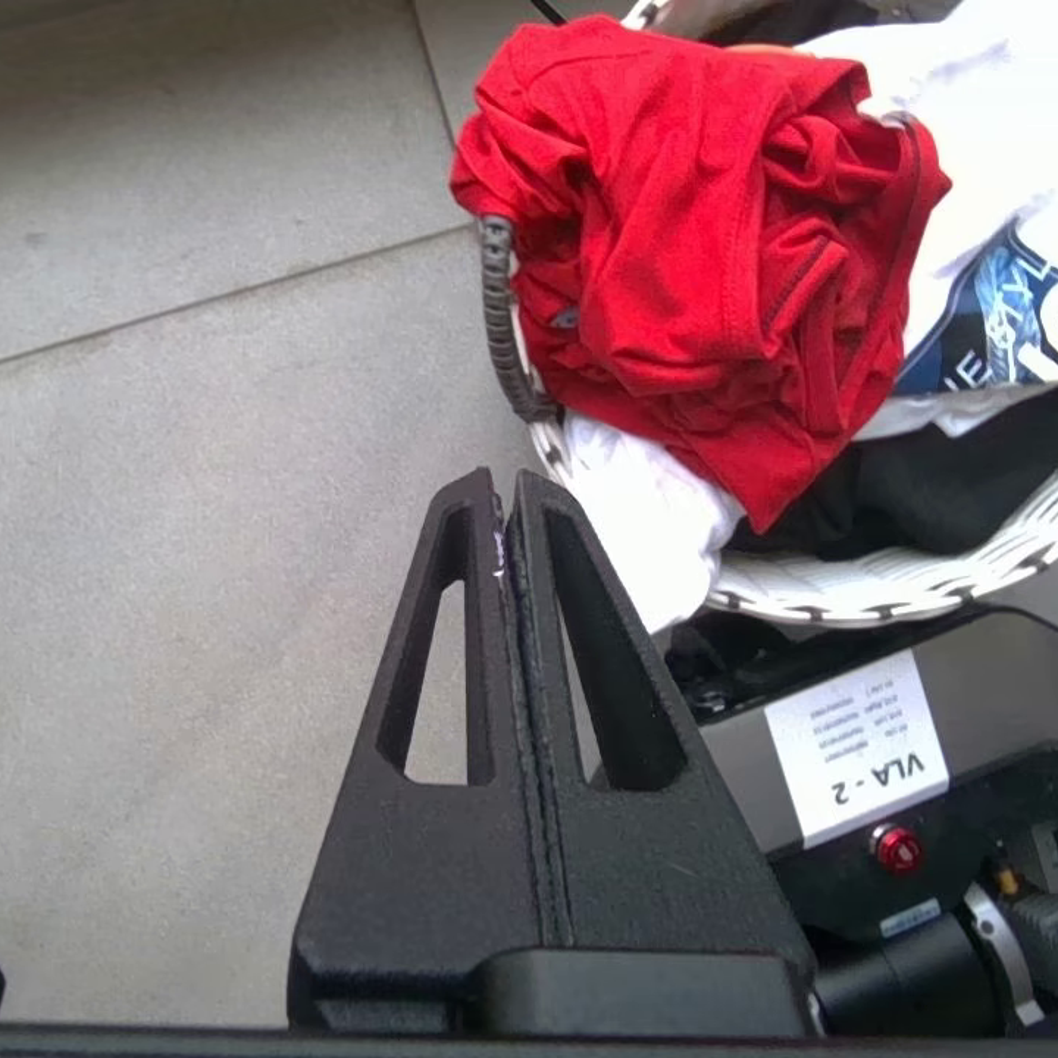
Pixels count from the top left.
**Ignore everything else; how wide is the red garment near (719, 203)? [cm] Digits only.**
23.6

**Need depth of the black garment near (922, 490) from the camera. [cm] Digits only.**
52.0

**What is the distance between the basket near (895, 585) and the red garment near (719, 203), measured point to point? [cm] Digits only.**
24.8

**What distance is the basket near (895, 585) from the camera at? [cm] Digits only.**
51.9

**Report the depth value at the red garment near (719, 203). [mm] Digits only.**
394

